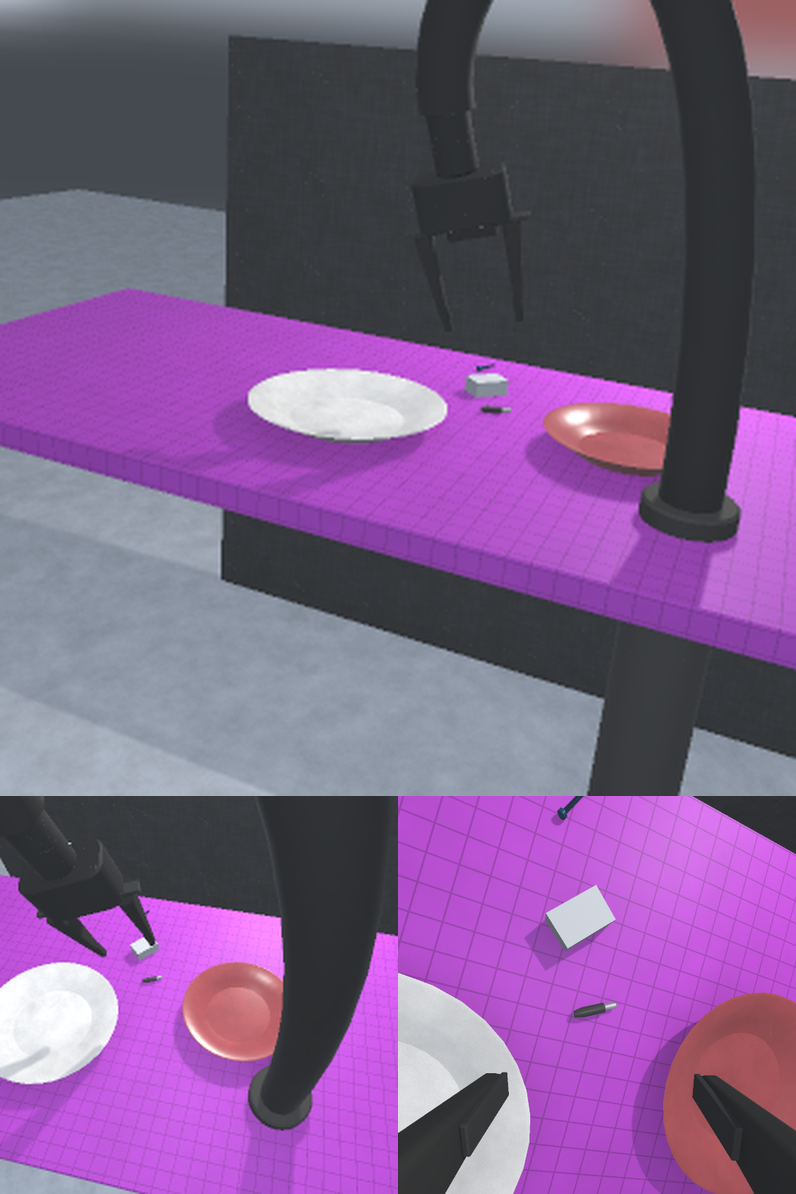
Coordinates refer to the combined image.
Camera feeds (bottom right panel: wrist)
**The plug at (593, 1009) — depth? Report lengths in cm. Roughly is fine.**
19 centimetres.

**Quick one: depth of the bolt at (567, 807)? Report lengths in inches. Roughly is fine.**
7 inches.

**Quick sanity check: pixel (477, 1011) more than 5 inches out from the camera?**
Yes.

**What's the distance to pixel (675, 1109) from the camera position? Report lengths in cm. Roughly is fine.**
21 centimetres.

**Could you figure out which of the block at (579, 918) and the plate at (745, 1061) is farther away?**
The plate.

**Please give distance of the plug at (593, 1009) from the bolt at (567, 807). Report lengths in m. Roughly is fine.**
0.16 metres.

